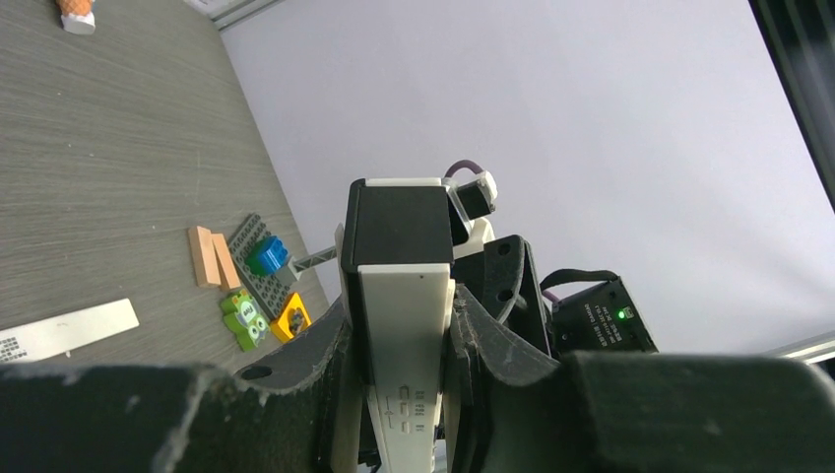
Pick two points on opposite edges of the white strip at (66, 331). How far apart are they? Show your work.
True size ≈ 2.7 cm
Edge pixels: (62, 315), (71, 349)
Apparent size = √((71 - 62)² + (349 - 315)²) = 35 px
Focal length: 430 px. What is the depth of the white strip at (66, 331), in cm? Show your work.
Depth = focal length × true size / apparent size = 430 × 2.7 / 35 = 33.2 cm
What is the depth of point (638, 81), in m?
0.783
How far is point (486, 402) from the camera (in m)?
0.062
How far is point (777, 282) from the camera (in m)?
0.777
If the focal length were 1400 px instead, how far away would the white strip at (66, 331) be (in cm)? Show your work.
Depth = focal length × true size / apparent size = 1400 × 2.7 / 35 = 108.0 cm
